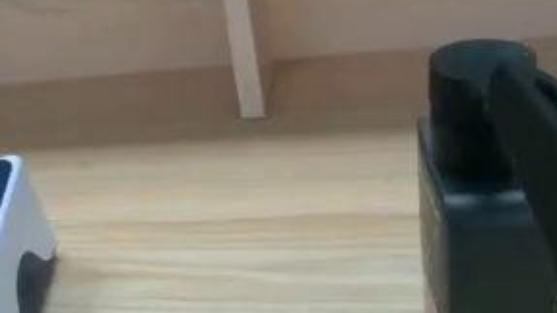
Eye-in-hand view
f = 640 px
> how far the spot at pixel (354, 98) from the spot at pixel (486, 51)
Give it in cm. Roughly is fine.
Somewhere around 28 centimetres.
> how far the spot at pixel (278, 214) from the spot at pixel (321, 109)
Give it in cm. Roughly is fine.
Somewhere around 12 centimetres.
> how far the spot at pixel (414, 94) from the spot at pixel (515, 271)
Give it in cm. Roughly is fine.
Somewhere around 28 centimetres.
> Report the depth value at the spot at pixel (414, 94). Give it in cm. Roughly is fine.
I'd estimate 48 centimetres.
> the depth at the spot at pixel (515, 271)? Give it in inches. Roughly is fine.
Estimated at 8 inches.
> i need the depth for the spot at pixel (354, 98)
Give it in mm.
Roughly 491 millimetres.
